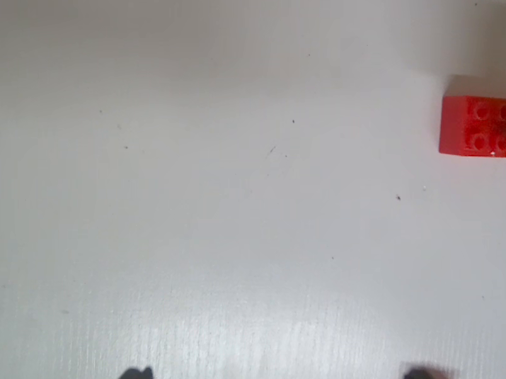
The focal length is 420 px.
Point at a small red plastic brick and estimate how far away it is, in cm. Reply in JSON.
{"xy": [475, 120], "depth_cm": 23.7}
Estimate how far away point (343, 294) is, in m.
0.241
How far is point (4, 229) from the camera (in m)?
0.190
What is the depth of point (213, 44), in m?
0.211
